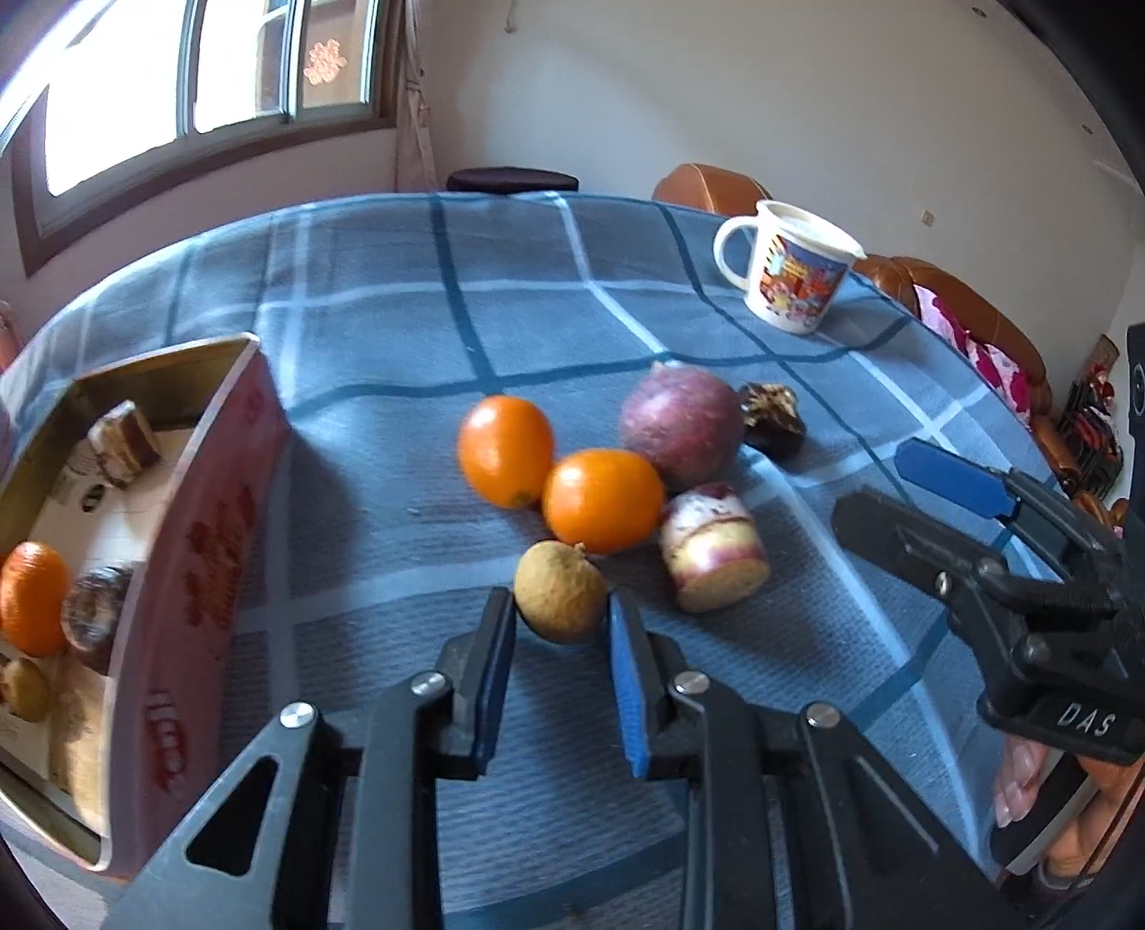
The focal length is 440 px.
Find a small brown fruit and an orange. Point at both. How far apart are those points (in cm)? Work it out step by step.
Small brown fruit: pixel (558, 589), depth ≈ 11.1 cm
Orange: pixel (602, 501), depth ≈ 13.4 cm
Gap across the image ≈ 2.6 cm
Depth gap = 13.4 − 11.1 = 2.3 cm
Distance = √(gap across the image² + depth gap²) = √(2.6² + 2.3²) = 3.5 cm
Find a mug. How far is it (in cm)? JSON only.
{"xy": [801, 256], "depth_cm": 26.6}
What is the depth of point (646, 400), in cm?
15.1
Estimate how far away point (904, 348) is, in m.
0.288
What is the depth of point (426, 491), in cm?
15.7
